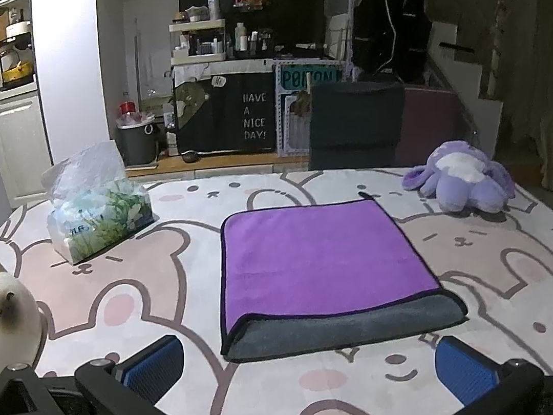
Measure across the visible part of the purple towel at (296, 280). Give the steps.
True span ≈ 29.5 cm
Edge pixels: (222, 288), (427, 267)
Apparent span = √((427 − 222)² + (288 − 267)²) = 206 px
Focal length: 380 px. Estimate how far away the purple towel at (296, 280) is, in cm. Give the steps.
Distance from the camera = focal length × true span / apparent span = 380 × 29.5 / 206 = 54.4 cm
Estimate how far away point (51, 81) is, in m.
1.735
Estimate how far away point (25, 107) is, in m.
1.776
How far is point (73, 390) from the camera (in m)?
0.085
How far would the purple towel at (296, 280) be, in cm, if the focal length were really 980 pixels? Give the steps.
Distance from the camera = focal length × true span / apparent span = 980 × 29.5 / 206 = 140.3 cm
